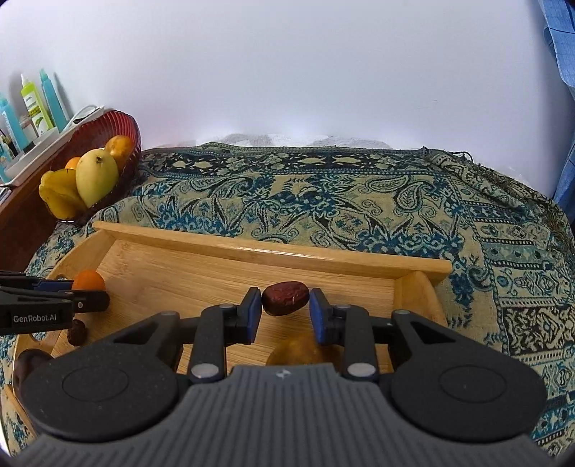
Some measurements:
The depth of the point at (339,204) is 28 centimeters.
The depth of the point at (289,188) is 31 centimeters.
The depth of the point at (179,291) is 21 centimeters.
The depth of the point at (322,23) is 31 centimeters.
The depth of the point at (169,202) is 29 centimeters.
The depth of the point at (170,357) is 7 centimeters.
